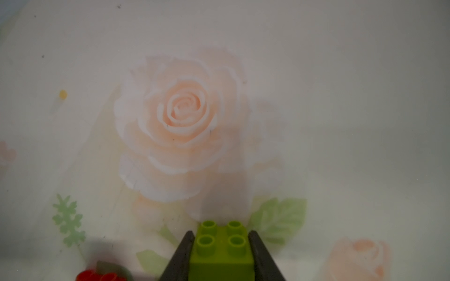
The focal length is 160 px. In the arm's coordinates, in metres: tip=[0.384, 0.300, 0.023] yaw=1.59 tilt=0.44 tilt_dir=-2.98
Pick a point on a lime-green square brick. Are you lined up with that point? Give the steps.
Lime-green square brick: pixel (221, 260)
Spot straight below the gripper: (221, 236)
Gap right in the picture ≈ 0.001 m
Gap up in the picture ≈ -0.001 m
Picture right, in the arm's axes = (cos(yaw), sin(yaw)) = (cos(1.59), sin(1.59)) = (-0.019, 1.000)
Picture up, in the arm's axes = (-sin(yaw), cos(yaw)) = (-1.000, -0.019)
Move = gap right × picture right + gap up × picture up = 0.001 × (-0.019, 1.000) + (-0.001) × (-1.000, -0.019) = (0.001, 0.001) m
New position = tip + move = (0.384, 0.300) + (0.001, 0.001) = (0.385, 0.301) m
Length of the move = √(0.001² + 0.001²) = 0.001 m
Lined up (within 0.02 m)? 0.001 < 0.02, so yes
